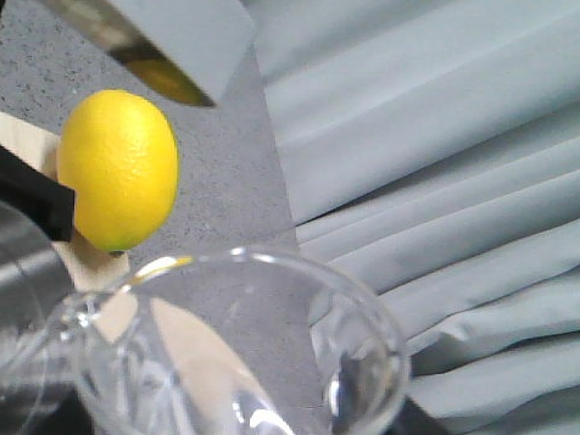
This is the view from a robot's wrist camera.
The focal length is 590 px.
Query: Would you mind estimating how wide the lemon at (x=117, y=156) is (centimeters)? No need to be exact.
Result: Around 6 cm, I'd say.
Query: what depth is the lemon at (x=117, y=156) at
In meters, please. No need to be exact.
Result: I'd estimate 0.29 m.
